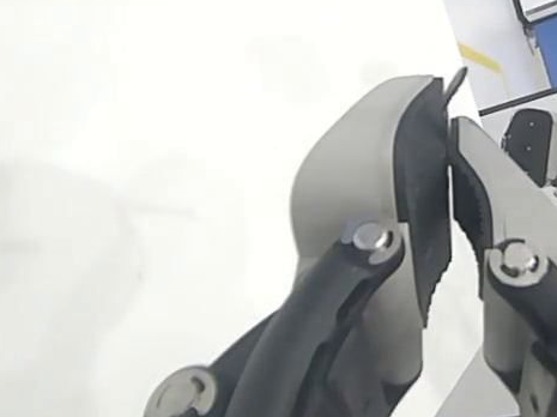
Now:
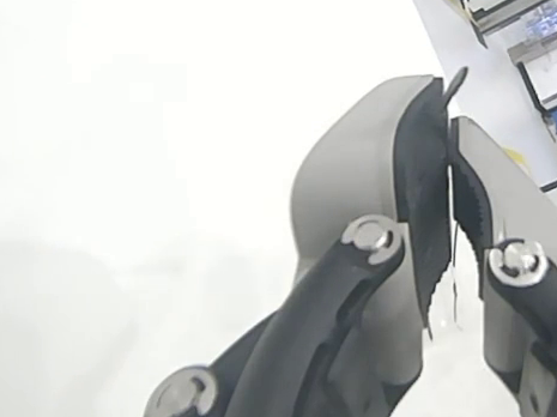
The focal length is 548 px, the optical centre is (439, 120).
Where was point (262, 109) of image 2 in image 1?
out of view
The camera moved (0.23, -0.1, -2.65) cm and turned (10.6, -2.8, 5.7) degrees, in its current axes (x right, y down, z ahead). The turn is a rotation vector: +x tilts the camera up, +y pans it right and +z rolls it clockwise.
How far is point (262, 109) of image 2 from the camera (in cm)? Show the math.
Match in image 1: out of view, so can't triangulate
Depth by eye: about 32.9 cm
